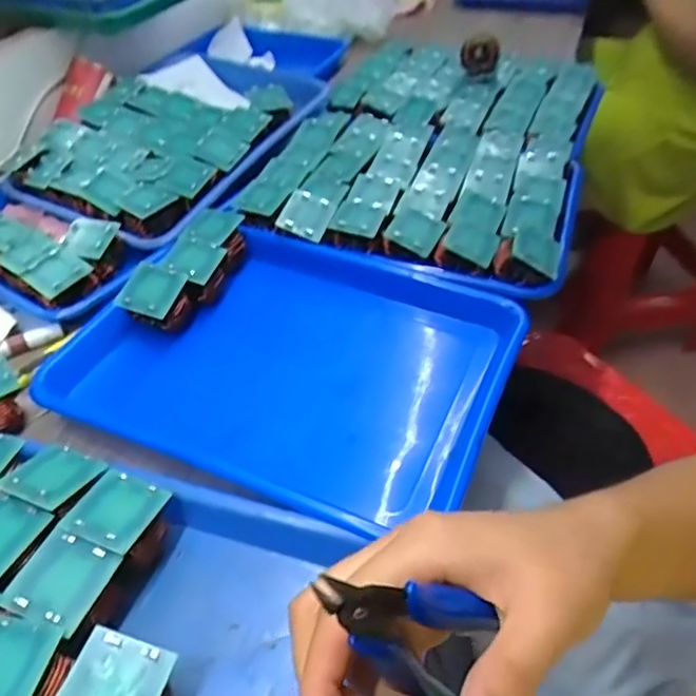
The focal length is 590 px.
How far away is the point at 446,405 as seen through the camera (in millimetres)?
451

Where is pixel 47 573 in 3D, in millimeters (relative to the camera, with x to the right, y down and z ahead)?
(-162, 122, 322)

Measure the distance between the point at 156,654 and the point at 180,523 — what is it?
0.329 feet

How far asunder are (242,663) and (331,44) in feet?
3.40

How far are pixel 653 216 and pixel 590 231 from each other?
12.7 cm

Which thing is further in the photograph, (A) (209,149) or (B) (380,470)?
(A) (209,149)

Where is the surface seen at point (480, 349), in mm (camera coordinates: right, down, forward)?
(110, 1, 494)

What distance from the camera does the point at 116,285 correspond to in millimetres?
526

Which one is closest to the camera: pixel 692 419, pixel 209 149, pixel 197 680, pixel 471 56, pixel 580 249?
pixel 197 680

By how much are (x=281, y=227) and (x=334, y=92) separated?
12.44 inches

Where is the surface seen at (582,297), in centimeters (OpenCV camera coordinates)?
(61.6, -13.2, 156.2)

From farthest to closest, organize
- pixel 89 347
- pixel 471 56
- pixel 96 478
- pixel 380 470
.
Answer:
pixel 471 56
pixel 89 347
pixel 380 470
pixel 96 478

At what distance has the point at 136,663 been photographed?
0.956ft

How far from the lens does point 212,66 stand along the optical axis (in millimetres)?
852

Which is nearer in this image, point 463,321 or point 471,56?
point 463,321

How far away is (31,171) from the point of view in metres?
0.66

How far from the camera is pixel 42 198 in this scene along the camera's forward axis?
651 mm

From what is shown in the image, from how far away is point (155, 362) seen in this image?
1.576 feet

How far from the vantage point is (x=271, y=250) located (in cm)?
58.4

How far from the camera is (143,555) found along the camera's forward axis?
350 millimetres

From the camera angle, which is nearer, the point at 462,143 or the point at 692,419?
the point at 462,143

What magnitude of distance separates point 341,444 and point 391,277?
178 mm

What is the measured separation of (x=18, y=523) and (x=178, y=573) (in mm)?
97
